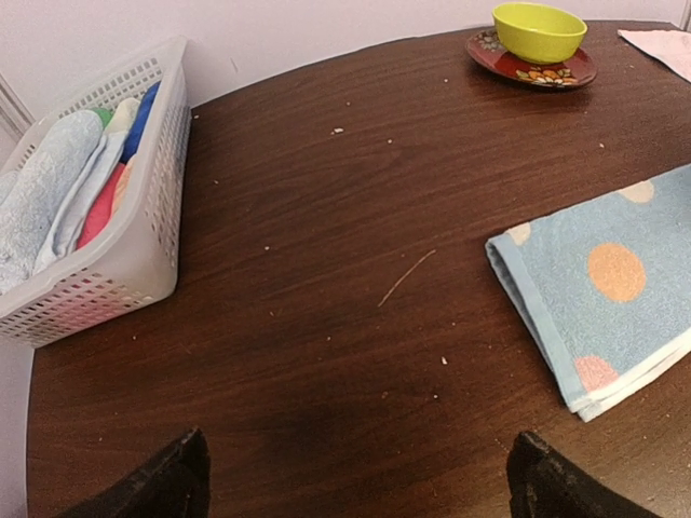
- the red flowered plate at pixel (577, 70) approach depth from the gripper tips (millimetres): 330
- alignment offset from the tool axis to the yellow bowl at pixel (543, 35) (millimetres): 189 to the right, 189 up
- depth reading for the yellow bowl (millimetres): 285
- tool tip to the basket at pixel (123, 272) (millimetres): 190
- fingertips → the towel at pixel (594, 274) (millimetres): 194
